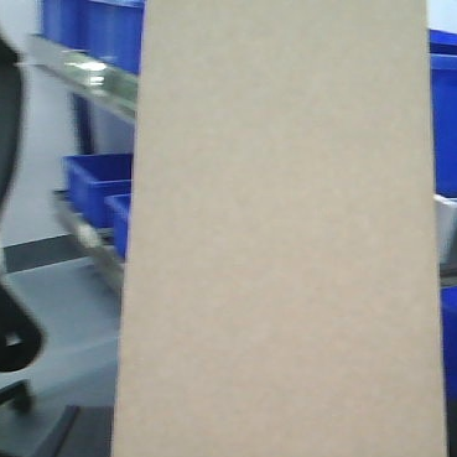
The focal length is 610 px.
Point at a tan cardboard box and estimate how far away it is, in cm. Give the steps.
Location: (278, 248)
Endpoints: (124, 297), (439, 297)
Size in pixels = 439 - 124 = 315 px
Physical size ≈ 4.4 cm
Depth = focal length × physical size / size in pixels = 610 × 4.4 / 315 = 8.5 cm
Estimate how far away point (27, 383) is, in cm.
180.1
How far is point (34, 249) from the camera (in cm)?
246.6
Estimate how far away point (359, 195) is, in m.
0.088
